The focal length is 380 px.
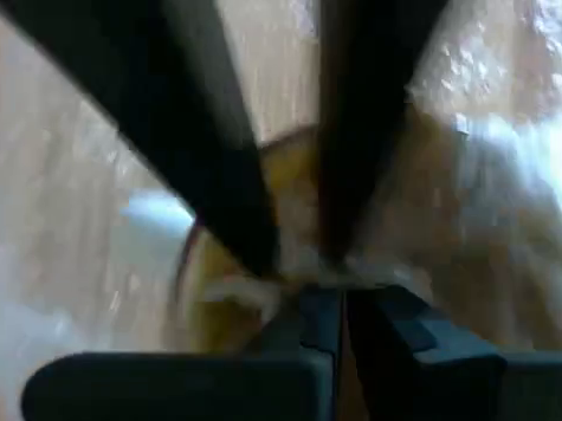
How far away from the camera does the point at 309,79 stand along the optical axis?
0.147 meters

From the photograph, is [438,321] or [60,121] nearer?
[438,321]

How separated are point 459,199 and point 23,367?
6.87 inches

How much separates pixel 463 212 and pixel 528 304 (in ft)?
0.122

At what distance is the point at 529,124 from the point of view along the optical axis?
0.455 feet

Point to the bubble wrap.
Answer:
(322, 278)

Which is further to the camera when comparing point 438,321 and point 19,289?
point 19,289

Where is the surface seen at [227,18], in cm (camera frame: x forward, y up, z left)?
(15.1, 7.4, 2.0)

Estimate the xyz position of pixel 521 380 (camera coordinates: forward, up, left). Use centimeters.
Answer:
(3.2, -1.5, -2.1)

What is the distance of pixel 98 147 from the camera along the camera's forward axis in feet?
0.508

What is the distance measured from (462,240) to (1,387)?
0.594 feet

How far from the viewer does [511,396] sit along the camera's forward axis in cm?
3.3

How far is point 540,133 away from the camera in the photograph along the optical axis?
0.138 meters

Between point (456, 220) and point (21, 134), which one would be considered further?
point (21, 134)

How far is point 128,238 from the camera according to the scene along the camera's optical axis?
0.156 m

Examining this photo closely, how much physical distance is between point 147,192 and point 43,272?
0.051 m

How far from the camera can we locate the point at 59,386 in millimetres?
36

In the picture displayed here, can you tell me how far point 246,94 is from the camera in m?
0.149
